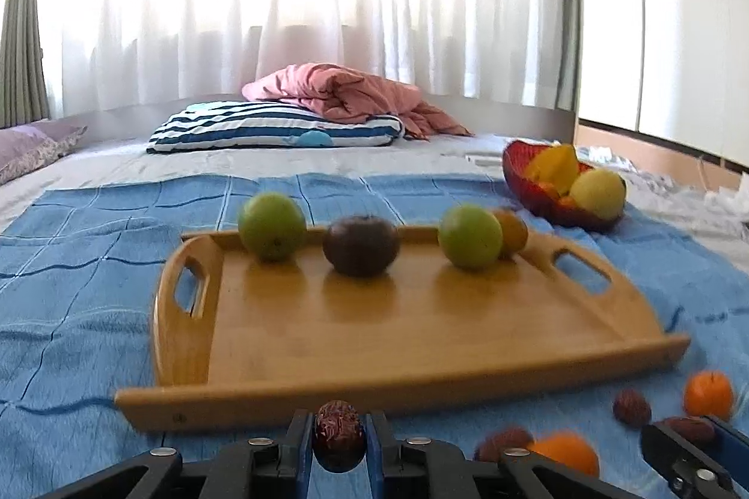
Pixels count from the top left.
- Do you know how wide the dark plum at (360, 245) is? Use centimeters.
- Approx. 6.4 centimeters
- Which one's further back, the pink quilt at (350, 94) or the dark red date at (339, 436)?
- The pink quilt
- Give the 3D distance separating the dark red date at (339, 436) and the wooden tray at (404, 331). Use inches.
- Approx. 7.1 inches
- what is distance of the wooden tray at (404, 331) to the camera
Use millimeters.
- Approx. 302 millimeters
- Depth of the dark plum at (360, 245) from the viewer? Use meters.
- Approx. 0.355 meters
